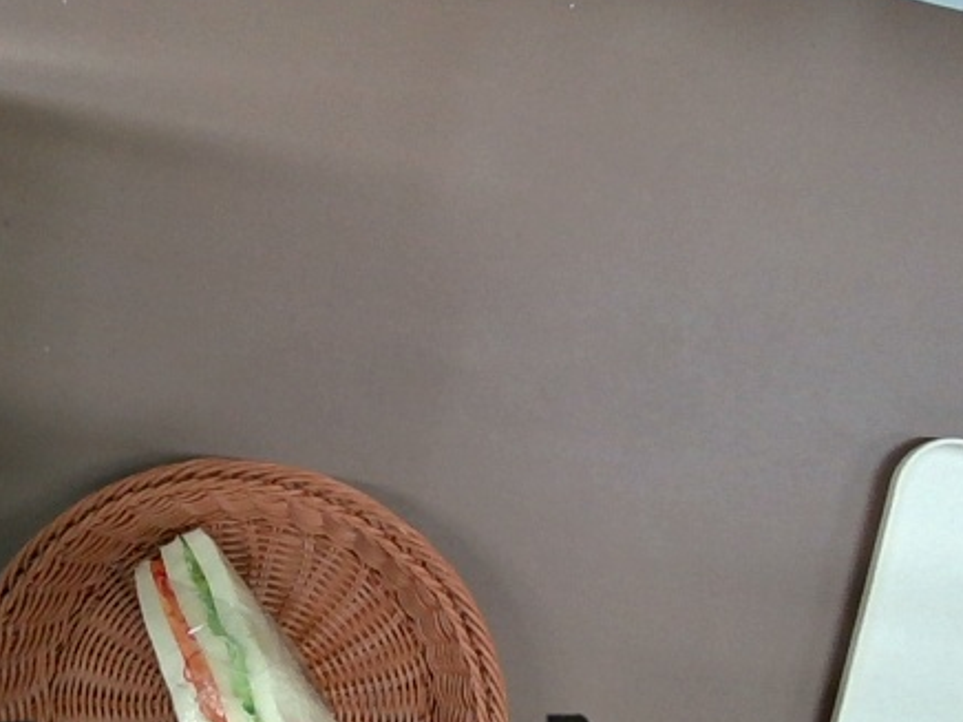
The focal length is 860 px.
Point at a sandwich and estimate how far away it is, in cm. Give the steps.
Pixel: (230, 670)
Opposite edges: (171, 697), (286, 636)
Apparent size = sqrt((286 - 171)^2 + (697 - 636)^2) = 130 px
Physical size ≈ 6.2 cm
Depth = focal length * physical size / apparent size = 860 * 6.2 / 130 = 41.0 cm
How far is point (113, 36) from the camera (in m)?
0.479
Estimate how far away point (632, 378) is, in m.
0.502
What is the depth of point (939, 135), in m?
0.499
